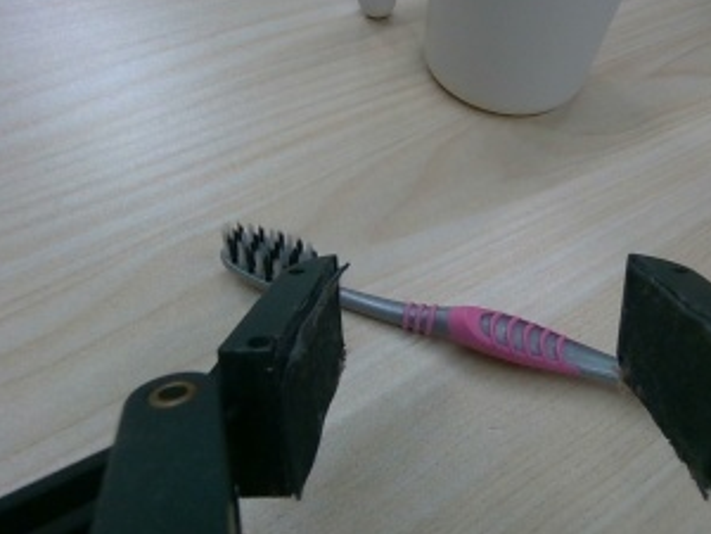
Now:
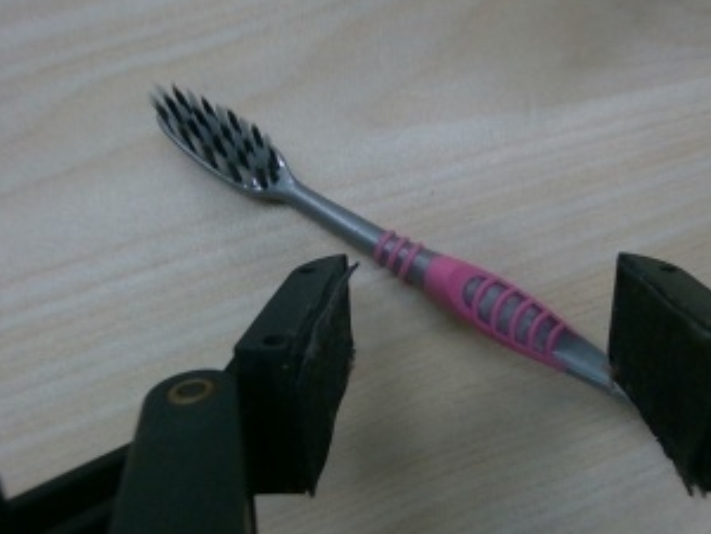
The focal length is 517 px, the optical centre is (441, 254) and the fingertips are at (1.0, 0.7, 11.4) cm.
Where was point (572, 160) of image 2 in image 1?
[529, 234]
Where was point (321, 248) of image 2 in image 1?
[358, 331]
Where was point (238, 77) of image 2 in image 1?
[275, 224]
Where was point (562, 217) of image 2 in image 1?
[536, 273]
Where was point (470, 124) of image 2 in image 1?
[448, 227]
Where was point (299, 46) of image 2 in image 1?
[314, 201]
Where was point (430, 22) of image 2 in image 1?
[401, 172]
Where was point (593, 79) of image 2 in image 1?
[525, 183]
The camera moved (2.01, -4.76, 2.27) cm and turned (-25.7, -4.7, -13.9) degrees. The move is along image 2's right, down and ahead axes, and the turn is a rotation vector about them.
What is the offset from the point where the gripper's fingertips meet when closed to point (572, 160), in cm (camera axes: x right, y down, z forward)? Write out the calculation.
Same point in image 1: (529, 234)
Lens distortion: small
Without the rotation = (529, 234) rotated by (25.7, 4.7, 13.9) degrees = (621, 12)
Disparity in y = 12 − 160 = -148 px
Pixels from centre = 12 − 254 = -242 px
Depth = (focal length × move down − pixels from centre × move ahead) / disparity = (517 × (-4.76) − (-242) × 2.27) / (-148) = (-2460.92 − (-549.34)) / (-148) = -1911.58 / (-148) = 12.9 cm
Right of the camera = (x − centre x) × depth / focal length = (572 − 441) × 12.9 / 517 = 3.3 cm
Down from the camera = (y − centre y) × depth / focal length = (160 − 254) × 12.9 / 517 = -2.3 cm
From the fingertips = (right, down, depth) − fingertips = (3.3, -2.3, 12.9) − (1.0, 0.7, 11.4) = (2.3, -3.0, 1.5) cm
Would the fingertips close on that exact spot? no
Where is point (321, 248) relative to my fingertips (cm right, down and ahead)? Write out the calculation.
Same point in image 1: (358, 331)
Lens distortion: small
Without the rotation = (358, 331) rotated by (25.7, 4.7, 13.9) degrees = (411, 78)
Disparity in y = 78 − 248 = -170 px
Pixels from centre = 78 − 254 = -176 px
Depth = (focal length × move down − pixels from centre × move ahead) / disparity = (517 × (-4.76) − (-176) × 2.27) / (-170) = (-2460.92 − (-399.52)) / (-170) = -2061.4 / (-170) = 12.1 cm
Right of the camera = (x − centre x) × depth / focal length = (321 − 441) × 12.1 / 517 = -2.8 cm
Down from the camera = (y − centre y) × depth / focal length = (248 − 254) × 12.1 / 517 = -0.1 cm
From the fingertips = (right, down, depth) − fingertips = (-2.8, -0.1, 12.1) − (1.0, 0.7, 11.4) = (-3.8, -0.8, 0.7) cm
Would the fingertips close on that exact spot? maybe
